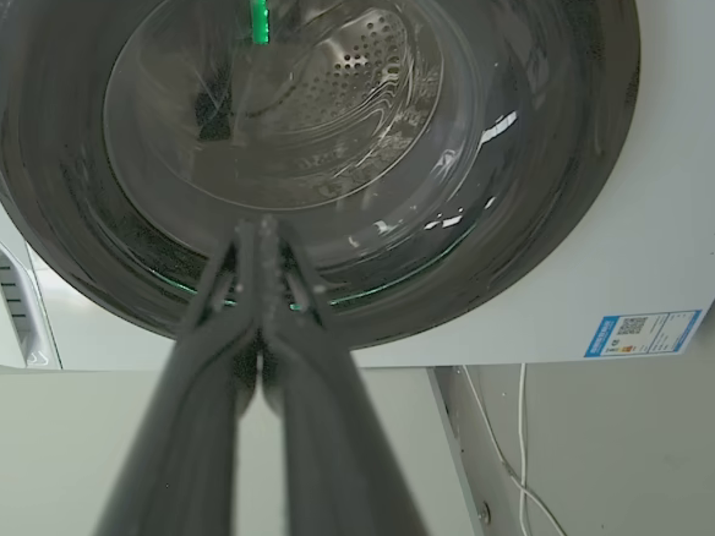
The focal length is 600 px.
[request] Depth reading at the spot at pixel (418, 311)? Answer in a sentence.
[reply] The scene depth at the spot at pixel (418, 311) is 24.2 inches.
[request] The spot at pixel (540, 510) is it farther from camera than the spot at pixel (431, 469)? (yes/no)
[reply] no
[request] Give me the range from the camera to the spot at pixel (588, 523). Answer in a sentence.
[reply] The spot at pixel (588, 523) appears at a camera distance of 42.5 inches.
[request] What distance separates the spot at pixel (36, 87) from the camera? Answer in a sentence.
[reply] As far as I can tell, the spot at pixel (36, 87) is 15.1 inches from the camera.
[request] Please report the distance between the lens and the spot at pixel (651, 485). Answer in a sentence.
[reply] The z-distance from the camera to the spot at pixel (651, 485) is 35.7 inches.
